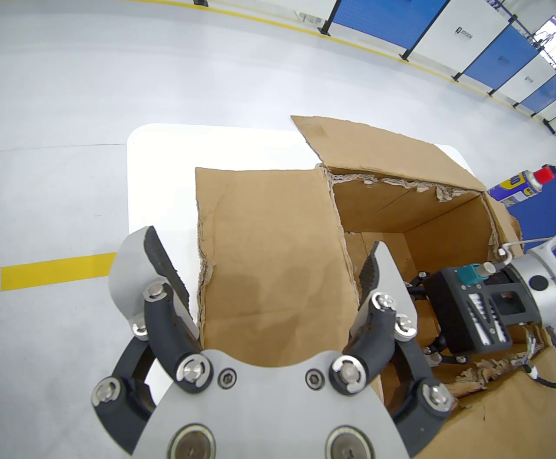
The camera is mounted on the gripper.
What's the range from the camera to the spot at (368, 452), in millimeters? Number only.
44
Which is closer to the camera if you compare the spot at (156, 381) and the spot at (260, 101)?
spot at (156, 381)
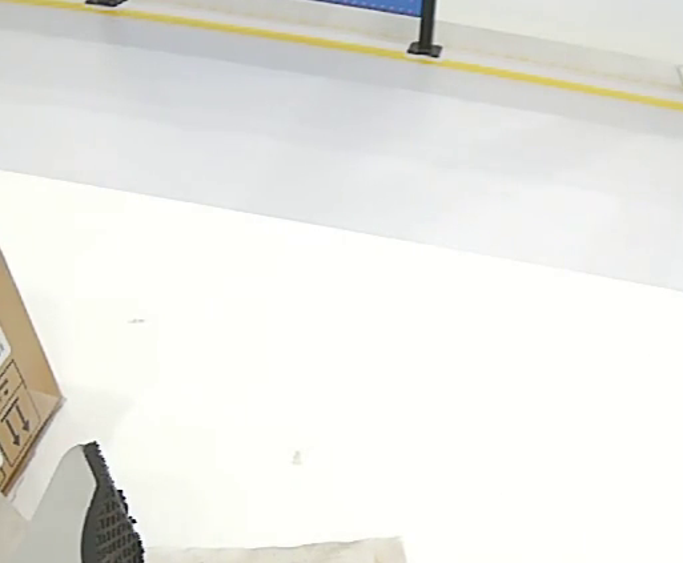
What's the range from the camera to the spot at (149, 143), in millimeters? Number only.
2135
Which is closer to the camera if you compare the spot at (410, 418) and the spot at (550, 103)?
spot at (410, 418)
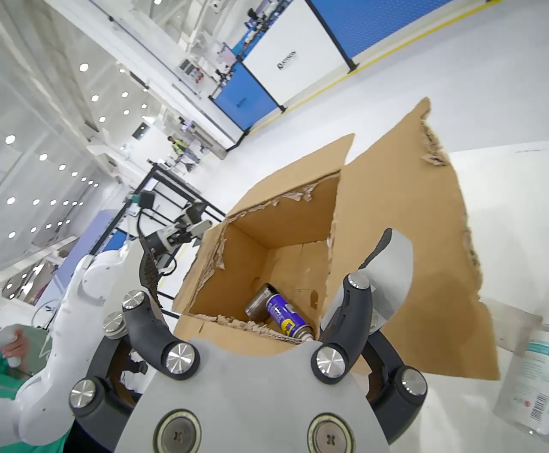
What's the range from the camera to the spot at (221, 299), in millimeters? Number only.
440
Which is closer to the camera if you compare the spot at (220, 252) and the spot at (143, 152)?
spot at (220, 252)
